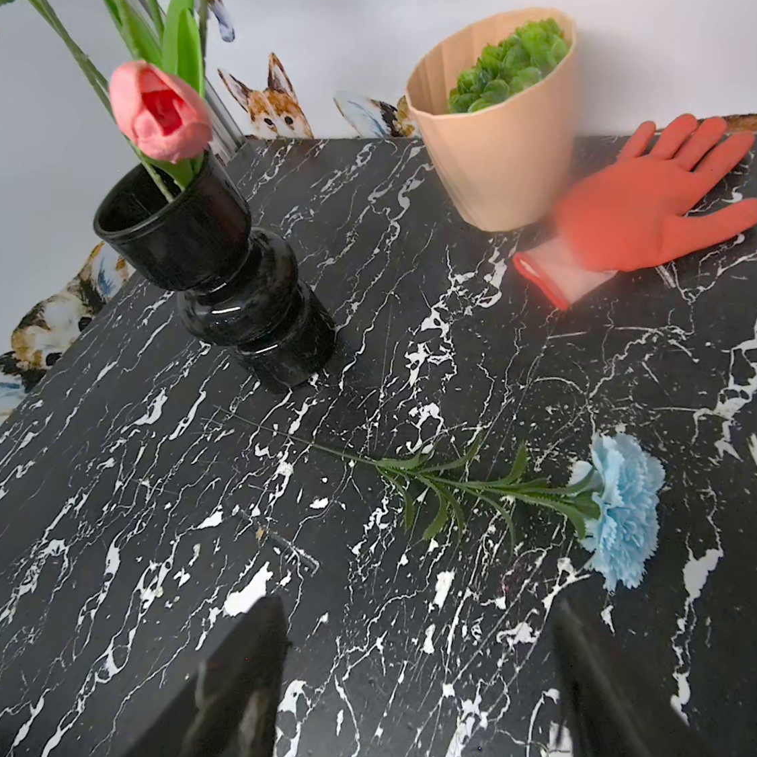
Lateral shift needed to align the end effector with the small blue frilly bloom at 620,542?
A. left by 9.5 centimetres
B. right by 9.5 centimetres
Answer: B
Camera view: the black vase at 247,306 left or right of the gripper?
A. left
B. right
Answer: A
